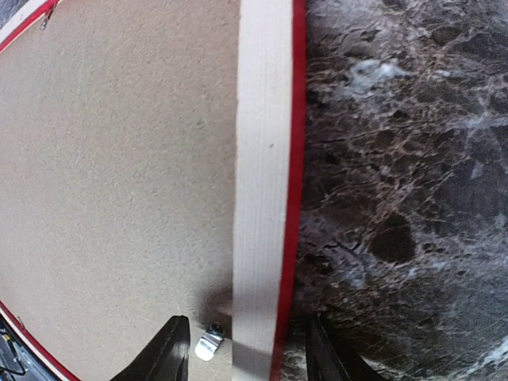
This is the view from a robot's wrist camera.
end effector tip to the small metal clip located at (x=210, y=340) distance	0.9 inches
